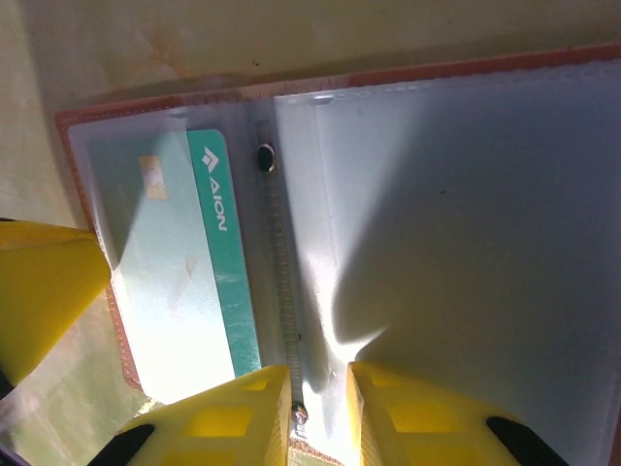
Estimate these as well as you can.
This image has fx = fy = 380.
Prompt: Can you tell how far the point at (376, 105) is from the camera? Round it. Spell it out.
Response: Seven centimetres.

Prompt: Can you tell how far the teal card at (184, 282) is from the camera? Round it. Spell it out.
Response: Eleven centimetres.

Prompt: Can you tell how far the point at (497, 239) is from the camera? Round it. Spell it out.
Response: Seven centimetres.

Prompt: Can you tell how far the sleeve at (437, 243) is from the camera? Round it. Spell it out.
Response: Eight centimetres.

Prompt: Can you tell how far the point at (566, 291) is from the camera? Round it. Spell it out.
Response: Seven centimetres.

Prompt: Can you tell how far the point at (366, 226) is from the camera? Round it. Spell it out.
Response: Eight centimetres.

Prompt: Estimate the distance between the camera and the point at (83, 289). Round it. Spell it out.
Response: Eleven centimetres.

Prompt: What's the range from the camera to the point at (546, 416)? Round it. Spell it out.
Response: Eight centimetres.

